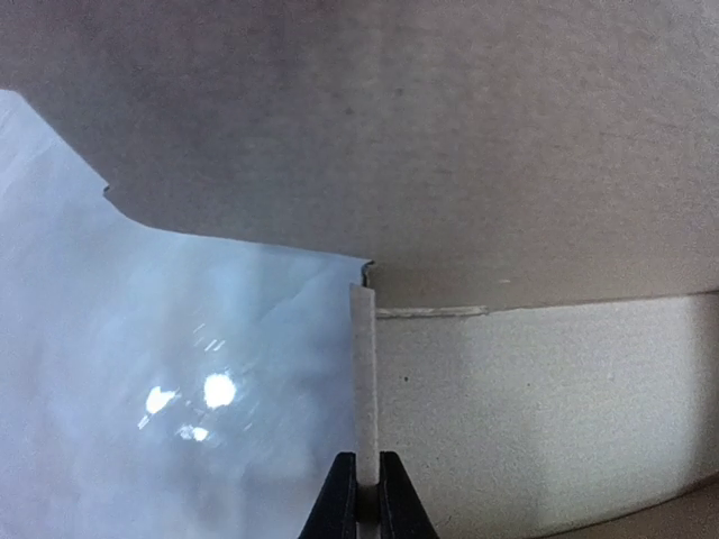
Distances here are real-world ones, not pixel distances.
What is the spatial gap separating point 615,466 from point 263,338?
158mm

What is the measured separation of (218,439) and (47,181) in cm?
12.4

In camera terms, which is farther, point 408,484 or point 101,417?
point 101,417

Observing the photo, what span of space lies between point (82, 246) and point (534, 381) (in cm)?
18.0

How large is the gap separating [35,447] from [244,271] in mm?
114

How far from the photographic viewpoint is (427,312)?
143 millimetres

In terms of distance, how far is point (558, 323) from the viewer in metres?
0.14

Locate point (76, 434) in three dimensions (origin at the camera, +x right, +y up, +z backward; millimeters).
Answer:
(-105, -61, -112)

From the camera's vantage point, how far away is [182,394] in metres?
0.12

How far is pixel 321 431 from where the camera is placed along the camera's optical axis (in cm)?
12.7

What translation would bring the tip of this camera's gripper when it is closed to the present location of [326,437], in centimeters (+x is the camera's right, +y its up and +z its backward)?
(-1.3, -0.6, -3.3)

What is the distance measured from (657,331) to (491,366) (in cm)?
8.8

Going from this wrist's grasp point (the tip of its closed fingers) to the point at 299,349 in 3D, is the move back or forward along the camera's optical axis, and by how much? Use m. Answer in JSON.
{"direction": "forward", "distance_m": 0.037}

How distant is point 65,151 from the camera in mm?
129

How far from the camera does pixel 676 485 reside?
0.14 m

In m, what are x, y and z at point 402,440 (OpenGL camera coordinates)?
(0.015, -0.061, -0.132)

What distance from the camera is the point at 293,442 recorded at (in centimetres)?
12.5

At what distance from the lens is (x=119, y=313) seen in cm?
12.3

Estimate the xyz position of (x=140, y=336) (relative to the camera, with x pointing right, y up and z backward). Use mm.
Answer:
(-77, -23, -123)

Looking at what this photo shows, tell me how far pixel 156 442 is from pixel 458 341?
4.54 inches

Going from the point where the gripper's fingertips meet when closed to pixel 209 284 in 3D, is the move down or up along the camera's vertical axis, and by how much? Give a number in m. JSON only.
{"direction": "up", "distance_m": 0.046}

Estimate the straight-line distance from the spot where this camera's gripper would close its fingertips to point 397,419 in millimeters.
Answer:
42

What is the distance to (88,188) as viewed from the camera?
0.13 m

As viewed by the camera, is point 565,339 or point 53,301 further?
point 565,339
